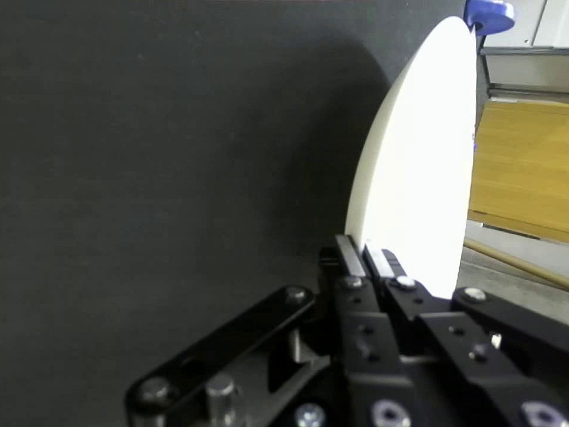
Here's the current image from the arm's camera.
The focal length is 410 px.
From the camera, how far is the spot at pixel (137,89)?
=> 11.5 centimetres
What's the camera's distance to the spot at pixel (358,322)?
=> 9.9 centimetres
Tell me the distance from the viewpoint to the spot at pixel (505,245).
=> 347.0 centimetres
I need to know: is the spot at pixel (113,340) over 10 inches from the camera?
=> no
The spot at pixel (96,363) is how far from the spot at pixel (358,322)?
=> 8.5 centimetres
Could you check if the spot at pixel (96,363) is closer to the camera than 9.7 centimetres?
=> no
